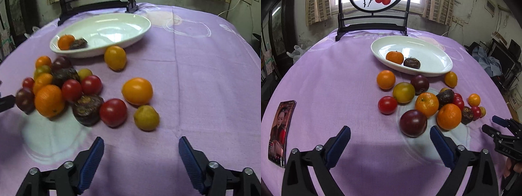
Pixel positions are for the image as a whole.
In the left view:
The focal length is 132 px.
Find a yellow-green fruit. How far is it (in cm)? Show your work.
Location: (146, 118)
Opposite edges: (136, 110), (157, 127)
Span in pixels = √((157 - 136)² + (127 - 110)²) = 27 px
Real span ≈ 2.8 cm
Distance = focal length · real span / span in pixels = 132 · 2.8 / 27 = 13.7 cm
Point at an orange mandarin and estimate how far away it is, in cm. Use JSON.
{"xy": [66, 42], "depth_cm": 23.7}
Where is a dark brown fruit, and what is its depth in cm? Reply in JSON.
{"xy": [78, 43], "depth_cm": 22.9}
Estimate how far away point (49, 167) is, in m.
0.115
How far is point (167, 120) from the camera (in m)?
0.156
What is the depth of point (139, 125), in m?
0.140
